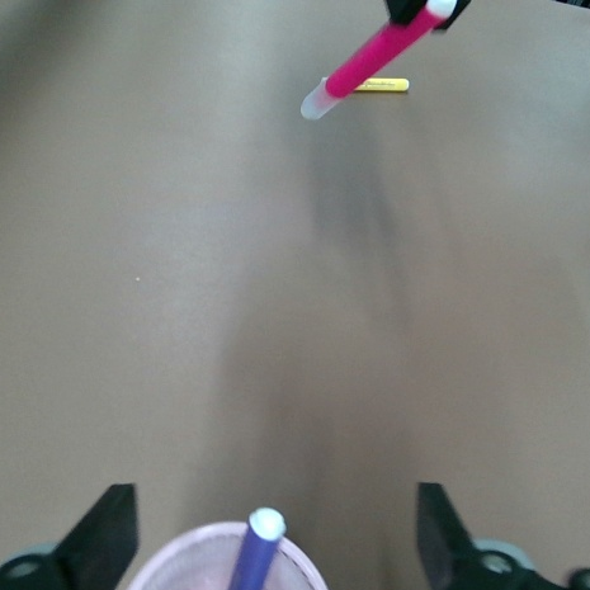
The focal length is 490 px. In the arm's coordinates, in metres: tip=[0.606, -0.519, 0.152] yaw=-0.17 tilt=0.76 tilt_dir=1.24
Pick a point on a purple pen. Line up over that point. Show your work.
Purple pen: at (255, 563)
Going straight down, the gripper lands at: (273, 508)
Offset right in the image ≈ -0.004 m
Offset up in the image ≈ -0.016 m
Image right, in the arm's axes = (cos(yaw), sin(yaw)) = (cos(-0.17), sin(-0.17)) = (0.986, -0.169)
Image up, in the arm's axes = (-sin(yaw), cos(yaw)) = (0.169, 0.986)
Move = offset right × image right + offset up × image up = -0.004 × (0.986, -0.169) + (-0.016) × (0.169, 0.986) = (-0.007, -0.015) m
New position = tip + move = (0.606, -0.519) + (-0.007, -0.015) = (0.599, -0.534) m
Length of the move = √((-0.007)² + (-0.015)²) = 0.017 m
Lined up before moving (within 0.02 m)? 0.017 < 0.02, so yes
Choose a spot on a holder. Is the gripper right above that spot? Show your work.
Holder: at (171, 577)
Going straight down, the gripper lands at: (273, 508)
Offset right in the image ≈ -0.040 m
Offset up in the image ≈ -0.011 m
Image right, in the arm's axes = (cos(yaw), sin(yaw)) = (cos(-0.17), sin(-0.17)) = (0.986, -0.169)
Image up, in the arm's axes = (-sin(yaw), cos(yaw)) = (0.169, 0.986)
Move = offset right × image right + offset up × image up = -0.040 × (0.986, -0.169) + (-0.011) × (0.169, 0.986) = (-0.041, -0.004) m
New position = tip + move = (0.606, -0.519) + (-0.041, -0.004) = (0.565, -0.523) m
Length of the move = √((-0.041)² + (-0.004)²) = 0.041 m
Lined up (within 0.02 m)? 0.041 ≥ 0.02, so no
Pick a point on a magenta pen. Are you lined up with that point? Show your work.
Magenta pen: at (372, 61)
Going straight down, the gripper lands at: (273, 508)
Offset right in the image ≈ 0.051 m
Offset up in the image ≈ 0.265 m
Image right, in the arm's axes = (cos(yaw), sin(yaw)) = (cos(-0.17), sin(-0.17)) = (0.986, -0.169)
Image up, in the arm's axes = (-sin(yaw), cos(yaw)) = (0.169, 0.986)
Move = offset right × image right + offset up × image up = 0.051 × (0.986, -0.169) + 0.265 × (0.169, 0.986) = (0.095, 0.253) m
New position = tip + move = (0.606, -0.519) + (0.095, 0.253) = (0.701, -0.266) m
Length of the move = √(0.095² + 0.253²) = 0.270 m
Lined up (within 0.02 m)? 0.270 ≥ 0.02, so no
